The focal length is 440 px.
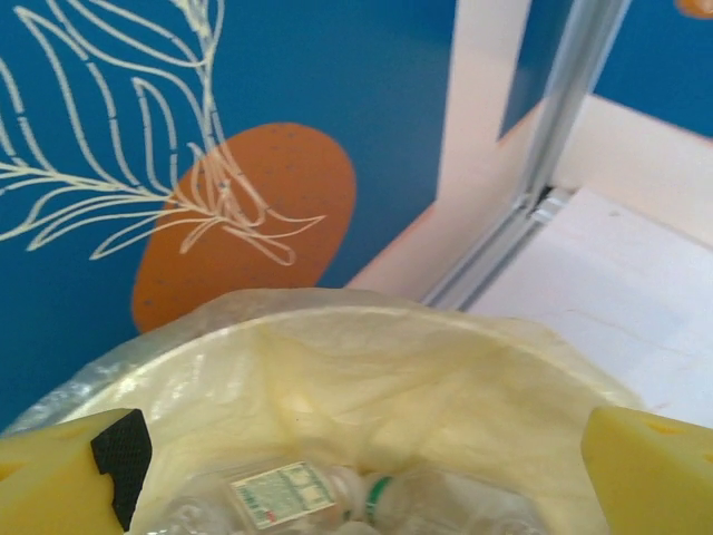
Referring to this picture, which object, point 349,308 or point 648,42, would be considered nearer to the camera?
point 349,308

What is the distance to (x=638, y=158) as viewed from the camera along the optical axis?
0.52m

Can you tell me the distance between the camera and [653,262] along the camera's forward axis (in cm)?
52.0

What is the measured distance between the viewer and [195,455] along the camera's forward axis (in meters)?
0.22

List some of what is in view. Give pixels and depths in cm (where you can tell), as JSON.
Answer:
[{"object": "bin", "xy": [368, 368], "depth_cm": 20.4}, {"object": "white-green label", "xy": [281, 492]}]

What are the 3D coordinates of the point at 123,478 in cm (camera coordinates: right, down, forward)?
(-4.7, 4.2, 8.6)

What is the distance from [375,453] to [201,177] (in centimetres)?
18.4

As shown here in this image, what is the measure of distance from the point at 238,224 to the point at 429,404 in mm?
137

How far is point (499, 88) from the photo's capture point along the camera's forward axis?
0.40m

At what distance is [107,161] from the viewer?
0.539ft

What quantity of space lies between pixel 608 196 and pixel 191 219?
558 millimetres

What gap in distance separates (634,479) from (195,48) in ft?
0.61

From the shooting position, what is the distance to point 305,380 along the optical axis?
217mm

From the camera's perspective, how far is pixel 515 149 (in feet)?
1.73

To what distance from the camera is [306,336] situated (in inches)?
7.28

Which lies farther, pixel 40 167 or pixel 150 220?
pixel 150 220

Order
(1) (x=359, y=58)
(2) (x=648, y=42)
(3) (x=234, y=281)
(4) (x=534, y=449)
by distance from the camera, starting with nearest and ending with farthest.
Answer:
(4) (x=534, y=449), (1) (x=359, y=58), (3) (x=234, y=281), (2) (x=648, y=42)

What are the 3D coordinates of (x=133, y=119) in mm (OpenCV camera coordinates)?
(-84, -55, 163)
